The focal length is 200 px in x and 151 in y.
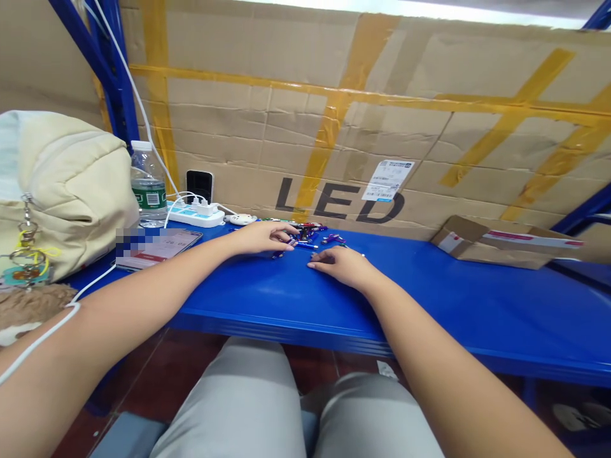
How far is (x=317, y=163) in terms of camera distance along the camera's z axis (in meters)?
0.505

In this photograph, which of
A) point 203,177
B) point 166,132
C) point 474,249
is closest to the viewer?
point 166,132

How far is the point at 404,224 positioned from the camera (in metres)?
0.643

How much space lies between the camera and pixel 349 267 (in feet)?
1.076

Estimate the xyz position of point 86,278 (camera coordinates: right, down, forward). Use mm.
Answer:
(-295, 90, 212)

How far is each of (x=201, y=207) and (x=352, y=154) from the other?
0.390 metres

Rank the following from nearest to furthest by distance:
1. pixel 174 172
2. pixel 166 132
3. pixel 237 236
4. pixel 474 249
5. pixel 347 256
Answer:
pixel 237 236 → pixel 347 256 → pixel 166 132 → pixel 174 172 → pixel 474 249

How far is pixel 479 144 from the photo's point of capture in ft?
1.694

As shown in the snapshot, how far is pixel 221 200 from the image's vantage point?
542 millimetres

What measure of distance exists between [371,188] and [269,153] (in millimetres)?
281

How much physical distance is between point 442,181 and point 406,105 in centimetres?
23.9

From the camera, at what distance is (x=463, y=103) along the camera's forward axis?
0.466m

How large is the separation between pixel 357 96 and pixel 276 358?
771 millimetres

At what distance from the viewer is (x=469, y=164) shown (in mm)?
546

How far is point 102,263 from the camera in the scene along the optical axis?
245mm

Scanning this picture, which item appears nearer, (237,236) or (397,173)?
(237,236)

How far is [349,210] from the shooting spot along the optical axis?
0.599 metres

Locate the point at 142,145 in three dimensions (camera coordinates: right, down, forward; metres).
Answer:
(-0.293, -0.201, 0.307)

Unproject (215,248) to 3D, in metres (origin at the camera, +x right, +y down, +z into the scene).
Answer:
(-0.126, 0.037, 0.263)

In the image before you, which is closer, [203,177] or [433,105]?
[433,105]

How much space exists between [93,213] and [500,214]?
0.866 metres

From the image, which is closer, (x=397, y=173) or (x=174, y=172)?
(x=174, y=172)

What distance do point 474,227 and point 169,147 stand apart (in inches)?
30.22
